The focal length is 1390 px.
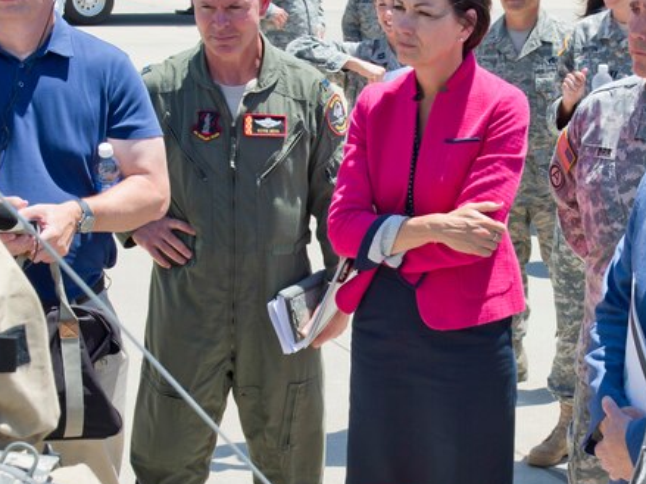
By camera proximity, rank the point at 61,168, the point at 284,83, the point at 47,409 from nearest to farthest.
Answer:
the point at 47,409
the point at 61,168
the point at 284,83

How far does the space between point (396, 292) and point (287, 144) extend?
2.20 feet

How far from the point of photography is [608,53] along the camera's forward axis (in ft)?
18.7

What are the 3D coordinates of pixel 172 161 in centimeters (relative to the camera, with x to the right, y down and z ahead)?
(-42, -22, 390)

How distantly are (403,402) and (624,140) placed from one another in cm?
83

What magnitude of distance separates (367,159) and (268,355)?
72cm

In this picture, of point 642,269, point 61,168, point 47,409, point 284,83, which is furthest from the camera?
point 284,83

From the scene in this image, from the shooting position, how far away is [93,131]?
3.35m

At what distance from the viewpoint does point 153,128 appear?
3418 mm

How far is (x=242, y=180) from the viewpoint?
3.85m

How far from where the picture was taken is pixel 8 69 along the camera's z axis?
3.32 m

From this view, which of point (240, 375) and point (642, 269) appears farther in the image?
point (240, 375)

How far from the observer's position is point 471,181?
11.1 ft

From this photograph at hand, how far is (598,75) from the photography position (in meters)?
4.87

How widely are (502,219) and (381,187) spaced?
313 millimetres

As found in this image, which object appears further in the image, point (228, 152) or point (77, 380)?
point (228, 152)

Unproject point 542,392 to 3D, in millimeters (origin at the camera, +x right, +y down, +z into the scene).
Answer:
(984, 674, 6212)

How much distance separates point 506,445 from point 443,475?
175 mm

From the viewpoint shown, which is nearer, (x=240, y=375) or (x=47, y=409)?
(x=47, y=409)

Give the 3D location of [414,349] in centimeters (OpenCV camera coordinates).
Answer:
(22, 26, 336)

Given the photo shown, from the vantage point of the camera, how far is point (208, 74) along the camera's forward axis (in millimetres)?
3911

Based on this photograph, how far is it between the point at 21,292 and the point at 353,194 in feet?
5.86

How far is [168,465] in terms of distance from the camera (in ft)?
13.0
